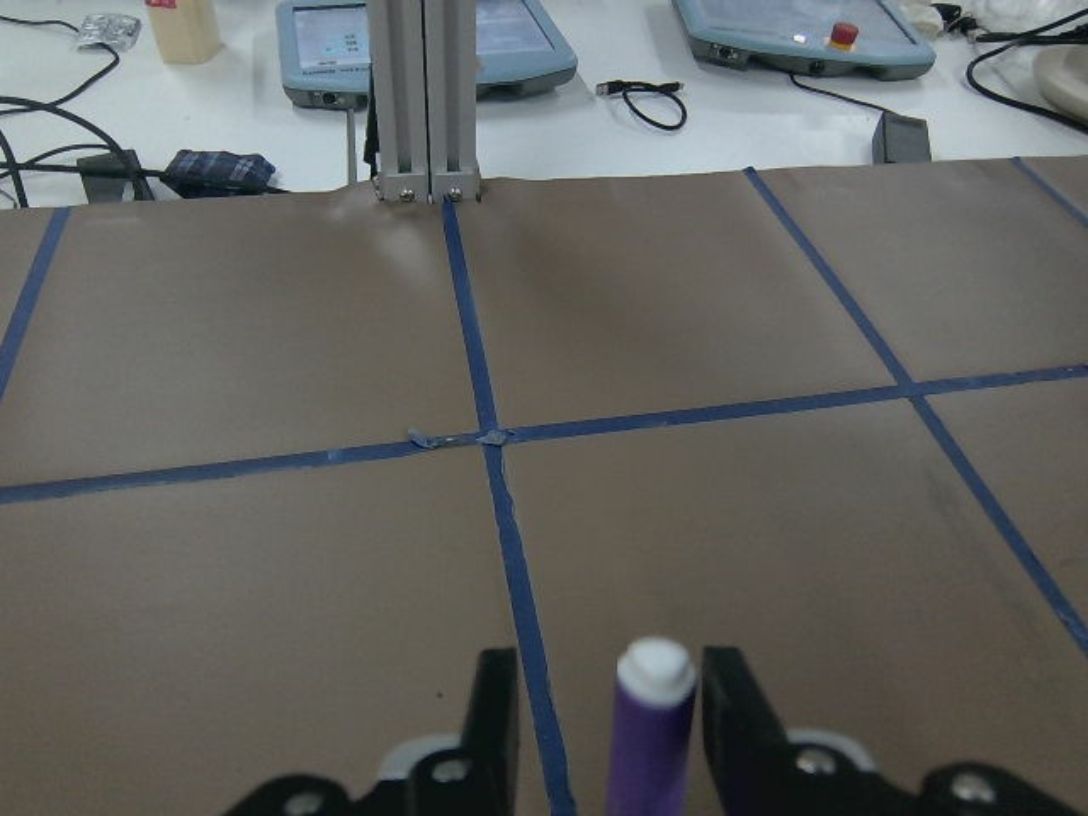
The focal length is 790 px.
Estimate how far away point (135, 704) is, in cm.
30.2
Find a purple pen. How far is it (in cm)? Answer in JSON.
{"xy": [655, 672], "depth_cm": 15.8}
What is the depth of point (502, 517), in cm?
37.3
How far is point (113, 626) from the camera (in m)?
0.32
